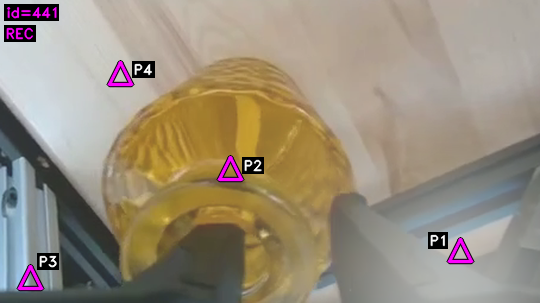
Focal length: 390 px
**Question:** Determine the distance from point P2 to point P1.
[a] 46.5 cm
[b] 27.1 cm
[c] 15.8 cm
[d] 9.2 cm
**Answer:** c

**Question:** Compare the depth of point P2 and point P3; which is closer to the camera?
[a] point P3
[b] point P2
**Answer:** b

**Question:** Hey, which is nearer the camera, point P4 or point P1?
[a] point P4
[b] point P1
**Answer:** a

